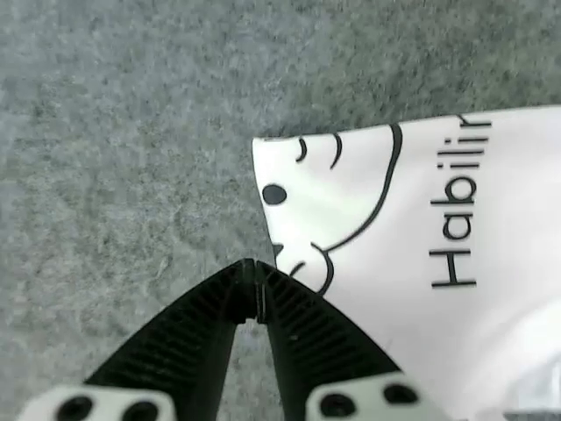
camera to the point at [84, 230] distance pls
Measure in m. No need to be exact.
It's about 0.17m away.

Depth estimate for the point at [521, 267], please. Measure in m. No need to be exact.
The depth is 0.17m.

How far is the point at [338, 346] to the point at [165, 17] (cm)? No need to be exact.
Estimated: 14cm.

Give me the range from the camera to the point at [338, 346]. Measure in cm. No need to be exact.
About 9cm from the camera.

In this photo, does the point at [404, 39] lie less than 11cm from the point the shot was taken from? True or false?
False.

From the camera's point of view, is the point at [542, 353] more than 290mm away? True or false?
False.

